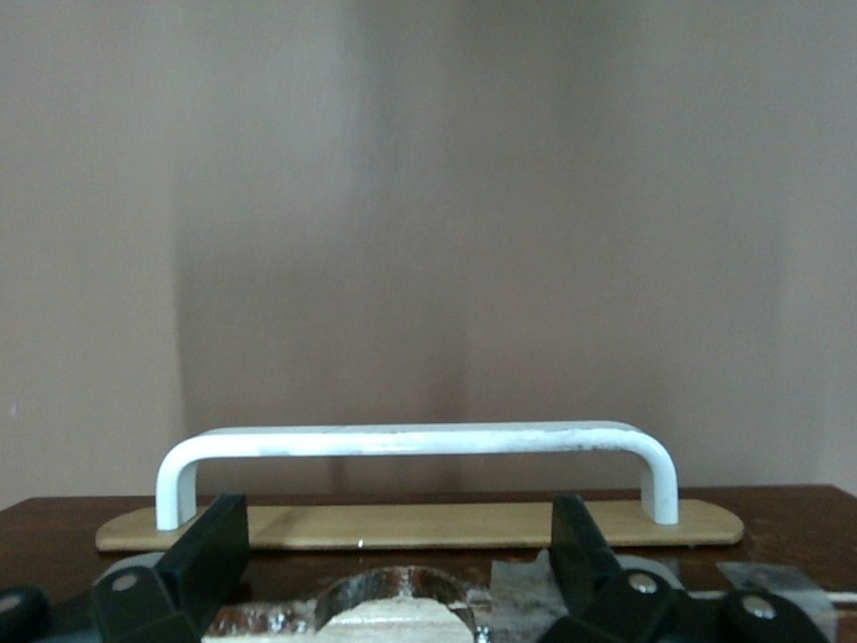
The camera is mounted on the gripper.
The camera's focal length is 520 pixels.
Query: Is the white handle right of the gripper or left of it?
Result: Right
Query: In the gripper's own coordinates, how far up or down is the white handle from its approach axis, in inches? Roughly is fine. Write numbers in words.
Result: Up one inch
